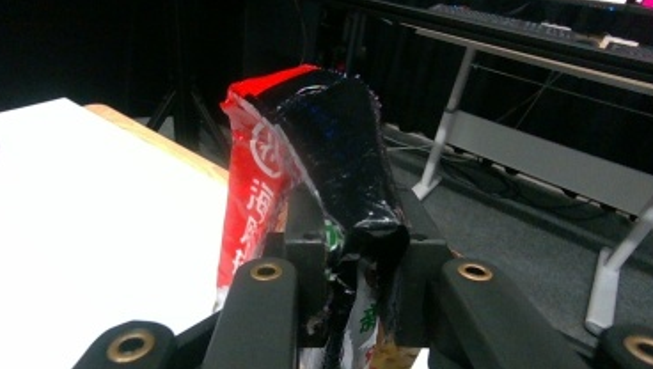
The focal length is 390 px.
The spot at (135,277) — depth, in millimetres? 363
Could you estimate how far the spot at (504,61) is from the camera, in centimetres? 160
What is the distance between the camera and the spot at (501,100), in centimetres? 166
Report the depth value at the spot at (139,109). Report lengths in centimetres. 158
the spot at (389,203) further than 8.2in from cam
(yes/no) no
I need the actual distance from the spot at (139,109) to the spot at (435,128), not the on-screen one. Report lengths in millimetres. 1490
